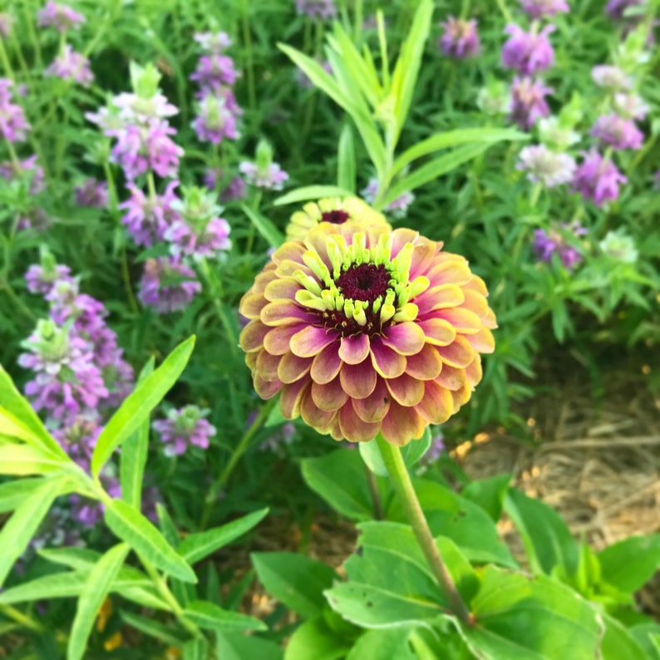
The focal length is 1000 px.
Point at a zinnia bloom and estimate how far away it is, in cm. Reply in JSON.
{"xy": [366, 332], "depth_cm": 28.7}
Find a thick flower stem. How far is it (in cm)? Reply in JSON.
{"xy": [421, 527], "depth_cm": 34.1}
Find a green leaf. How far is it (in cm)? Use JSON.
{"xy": [135, 454], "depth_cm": 36.7}
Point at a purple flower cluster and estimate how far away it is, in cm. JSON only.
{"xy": [215, 91], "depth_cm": 53.5}
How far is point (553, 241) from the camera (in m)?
0.505
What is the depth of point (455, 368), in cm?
28.6
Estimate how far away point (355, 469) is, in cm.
46.0
